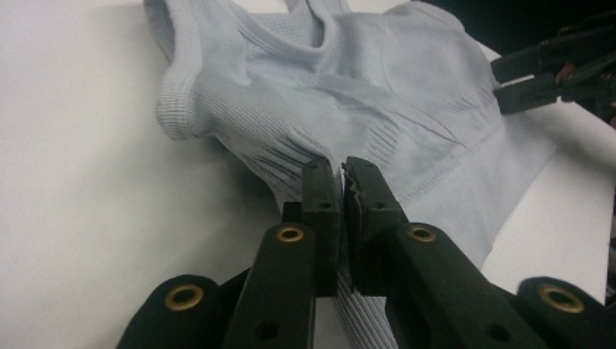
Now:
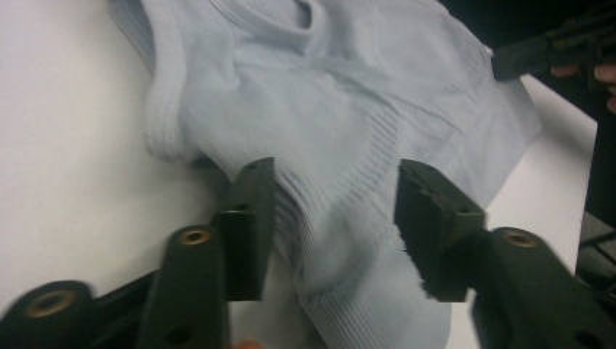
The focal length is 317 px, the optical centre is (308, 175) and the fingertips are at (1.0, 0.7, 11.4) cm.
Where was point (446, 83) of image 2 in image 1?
[456, 99]
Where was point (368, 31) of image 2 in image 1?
[377, 50]
